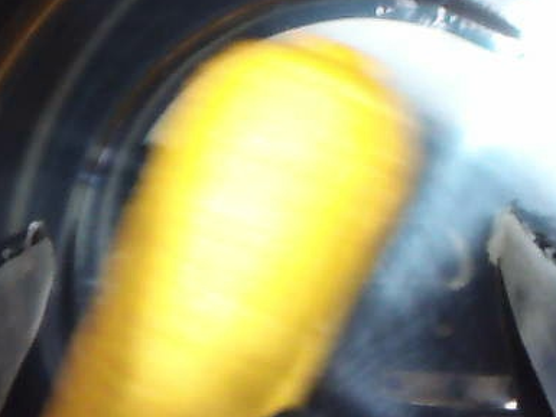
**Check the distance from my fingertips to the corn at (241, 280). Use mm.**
Close to 21 millimetres.

